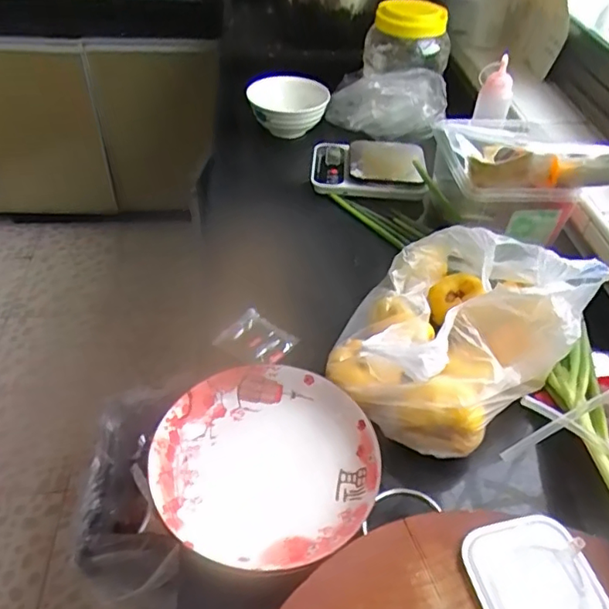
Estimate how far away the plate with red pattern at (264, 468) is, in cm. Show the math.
Edge pixels: (147, 468), (381, 468)
True span ≈ 21.6 cm
Apparent span = 381 − 147 = 234 px
Focal length ≈ 570 px
Distance = focal length × true span / apparent span = 570 × 21.6 / 234 = 52.6 cm
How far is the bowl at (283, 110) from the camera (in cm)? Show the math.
Edge pixels: (245, 95), (330, 95)
True span ≈ 14.6 cm
Apparent span = 330 − 245 = 85 px
Distance = focal length × true span / apparent span = 570 × 14.6 / 85 = 97.9 cm
